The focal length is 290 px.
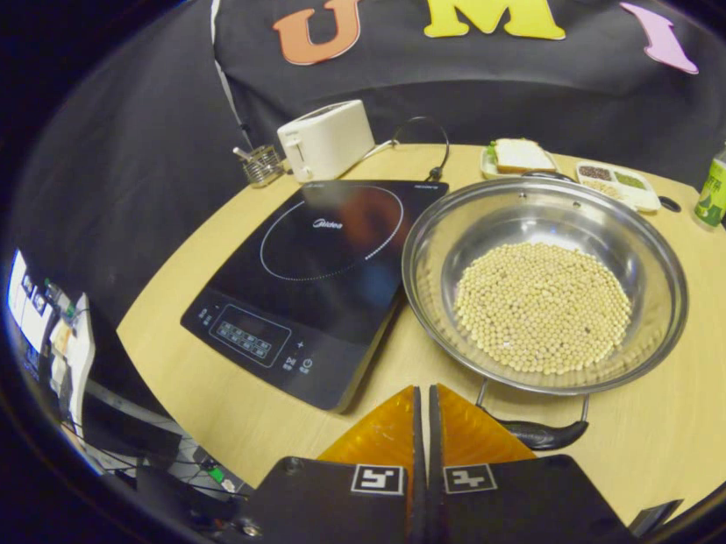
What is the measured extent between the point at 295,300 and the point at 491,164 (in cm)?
44.7

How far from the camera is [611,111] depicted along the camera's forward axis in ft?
1.244

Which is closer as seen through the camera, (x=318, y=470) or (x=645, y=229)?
(x=318, y=470)

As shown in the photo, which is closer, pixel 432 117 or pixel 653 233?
pixel 653 233

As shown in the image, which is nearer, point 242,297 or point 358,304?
point 358,304

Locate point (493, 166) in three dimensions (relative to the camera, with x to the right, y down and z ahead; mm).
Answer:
(235, -232, 458)

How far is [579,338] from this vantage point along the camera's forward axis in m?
0.198

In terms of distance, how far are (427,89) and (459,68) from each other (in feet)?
0.379

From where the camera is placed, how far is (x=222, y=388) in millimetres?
278

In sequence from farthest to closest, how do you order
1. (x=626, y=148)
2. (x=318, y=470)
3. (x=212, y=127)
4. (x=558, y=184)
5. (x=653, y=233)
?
(x=212, y=127) > (x=626, y=148) > (x=558, y=184) > (x=653, y=233) > (x=318, y=470)

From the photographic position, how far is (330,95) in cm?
68.6

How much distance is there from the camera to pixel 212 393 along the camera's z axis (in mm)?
275

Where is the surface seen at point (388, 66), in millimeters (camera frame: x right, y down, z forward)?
(29, -636, 575)

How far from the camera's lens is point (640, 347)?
0.143 m

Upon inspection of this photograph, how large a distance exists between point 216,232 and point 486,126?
727mm

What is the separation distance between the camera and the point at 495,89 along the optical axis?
520 mm

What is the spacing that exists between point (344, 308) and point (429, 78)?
0.722 m

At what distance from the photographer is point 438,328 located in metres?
0.210

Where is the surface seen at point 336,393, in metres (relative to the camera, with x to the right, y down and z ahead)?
(-0.024, 0.102, 0.194)

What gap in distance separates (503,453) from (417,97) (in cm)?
84.2

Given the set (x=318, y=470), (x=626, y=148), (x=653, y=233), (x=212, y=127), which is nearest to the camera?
(x=318, y=470)

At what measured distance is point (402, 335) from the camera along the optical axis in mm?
273

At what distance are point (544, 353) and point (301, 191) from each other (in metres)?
0.439
